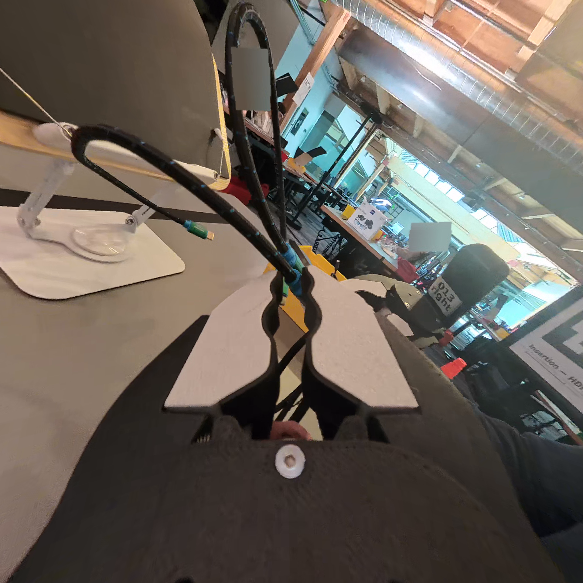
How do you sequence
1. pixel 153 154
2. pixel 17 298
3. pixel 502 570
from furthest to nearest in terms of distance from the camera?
pixel 17 298 → pixel 153 154 → pixel 502 570

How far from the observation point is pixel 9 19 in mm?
183

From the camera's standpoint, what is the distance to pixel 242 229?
105mm

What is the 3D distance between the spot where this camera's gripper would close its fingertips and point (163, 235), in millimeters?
448

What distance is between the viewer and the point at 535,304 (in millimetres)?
4914

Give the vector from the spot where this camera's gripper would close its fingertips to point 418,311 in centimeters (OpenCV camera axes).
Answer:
(14.1, 3.2, 13.0)

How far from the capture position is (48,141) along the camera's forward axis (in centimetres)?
20.4

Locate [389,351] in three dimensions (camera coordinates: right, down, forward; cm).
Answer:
(3.1, 1.9, 7.8)

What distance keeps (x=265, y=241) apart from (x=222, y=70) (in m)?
6.420

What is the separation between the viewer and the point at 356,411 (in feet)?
0.205

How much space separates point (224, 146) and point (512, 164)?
4593 millimetres

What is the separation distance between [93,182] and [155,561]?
632mm

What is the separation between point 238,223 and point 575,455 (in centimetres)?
50.3

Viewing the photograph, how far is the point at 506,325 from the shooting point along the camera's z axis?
173.38 inches

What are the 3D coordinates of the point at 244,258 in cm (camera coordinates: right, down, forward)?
(-12.1, -8.4, 63.3)

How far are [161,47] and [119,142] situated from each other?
1.155 feet

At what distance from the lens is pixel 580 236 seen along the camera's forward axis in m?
4.321

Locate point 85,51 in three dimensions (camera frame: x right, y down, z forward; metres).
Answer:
(-0.192, -0.223, 0.228)

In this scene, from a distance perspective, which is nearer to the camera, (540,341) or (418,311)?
(418,311)

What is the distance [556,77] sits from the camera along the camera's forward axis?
259.9 centimetres

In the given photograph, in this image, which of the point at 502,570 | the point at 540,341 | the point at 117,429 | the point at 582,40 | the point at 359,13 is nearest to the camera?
the point at 502,570

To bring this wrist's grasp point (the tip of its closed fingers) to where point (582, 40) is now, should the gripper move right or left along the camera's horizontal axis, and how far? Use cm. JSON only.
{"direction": "right", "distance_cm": 265.0}

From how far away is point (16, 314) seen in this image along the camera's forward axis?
246 mm

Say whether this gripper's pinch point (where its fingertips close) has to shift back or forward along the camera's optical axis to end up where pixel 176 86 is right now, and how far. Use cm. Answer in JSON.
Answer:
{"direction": "forward", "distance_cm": 18.5}

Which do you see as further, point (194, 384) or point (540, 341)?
point (540, 341)

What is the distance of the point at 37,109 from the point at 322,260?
59.1 cm

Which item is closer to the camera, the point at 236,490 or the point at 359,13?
the point at 236,490
